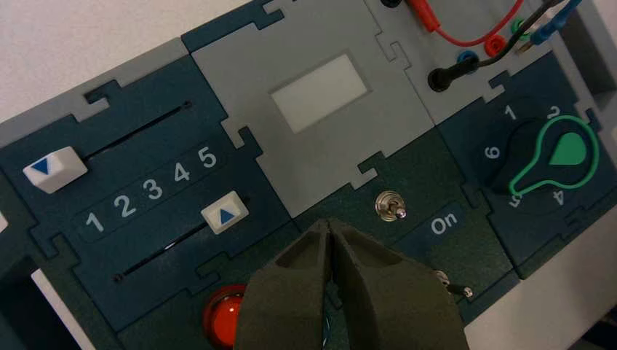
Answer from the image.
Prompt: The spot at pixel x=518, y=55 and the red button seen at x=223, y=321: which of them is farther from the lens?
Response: The spot at pixel x=518, y=55.

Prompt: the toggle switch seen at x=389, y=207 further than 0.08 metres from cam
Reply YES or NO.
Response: YES

